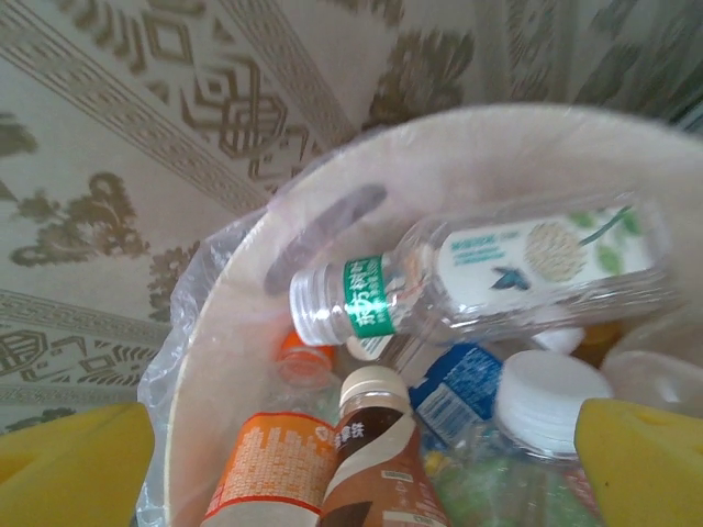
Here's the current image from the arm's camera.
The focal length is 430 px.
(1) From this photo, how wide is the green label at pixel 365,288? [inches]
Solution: 0.8 inches.
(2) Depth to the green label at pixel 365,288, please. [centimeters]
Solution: 20.9 centimeters.
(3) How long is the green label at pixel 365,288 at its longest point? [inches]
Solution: 1.6 inches.
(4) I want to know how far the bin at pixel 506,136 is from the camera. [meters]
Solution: 0.186 meters.
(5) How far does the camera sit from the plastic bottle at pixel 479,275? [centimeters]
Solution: 18.4 centimeters.
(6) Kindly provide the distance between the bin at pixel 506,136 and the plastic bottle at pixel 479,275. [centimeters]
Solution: 6.2 centimeters.
